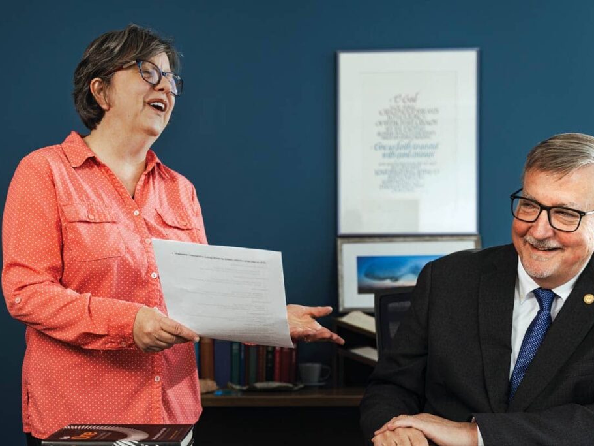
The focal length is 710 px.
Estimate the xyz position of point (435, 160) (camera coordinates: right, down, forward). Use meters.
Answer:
(0.73, -0.33, 3.74)

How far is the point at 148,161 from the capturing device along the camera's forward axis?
2247 mm

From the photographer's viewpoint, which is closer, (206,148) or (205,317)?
(205,317)

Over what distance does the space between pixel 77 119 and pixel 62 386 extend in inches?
83.5

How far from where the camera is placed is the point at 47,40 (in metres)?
3.76

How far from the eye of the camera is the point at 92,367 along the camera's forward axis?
1993 mm

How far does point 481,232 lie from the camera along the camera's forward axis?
3.76 metres

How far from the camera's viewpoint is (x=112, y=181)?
83.2 inches

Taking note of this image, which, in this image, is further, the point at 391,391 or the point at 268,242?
the point at 268,242

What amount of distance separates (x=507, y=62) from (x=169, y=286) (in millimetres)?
2666

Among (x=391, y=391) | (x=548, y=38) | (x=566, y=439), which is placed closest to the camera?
(x=566, y=439)

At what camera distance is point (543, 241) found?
1766 mm

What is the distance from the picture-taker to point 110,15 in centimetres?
376

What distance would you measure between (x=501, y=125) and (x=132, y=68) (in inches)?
88.1

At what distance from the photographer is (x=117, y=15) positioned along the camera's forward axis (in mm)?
3759

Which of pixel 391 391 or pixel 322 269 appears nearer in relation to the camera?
pixel 391 391

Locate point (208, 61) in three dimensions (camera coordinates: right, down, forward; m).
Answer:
(-0.46, -0.84, 3.74)

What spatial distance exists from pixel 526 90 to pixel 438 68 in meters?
0.48

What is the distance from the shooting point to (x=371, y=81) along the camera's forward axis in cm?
370

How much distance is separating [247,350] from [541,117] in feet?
6.39

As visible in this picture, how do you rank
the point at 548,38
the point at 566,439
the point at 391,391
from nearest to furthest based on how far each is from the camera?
the point at 566,439 < the point at 391,391 < the point at 548,38

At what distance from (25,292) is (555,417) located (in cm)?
135

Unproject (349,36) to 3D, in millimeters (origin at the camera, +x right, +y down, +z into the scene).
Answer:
(276, -970, 3716)
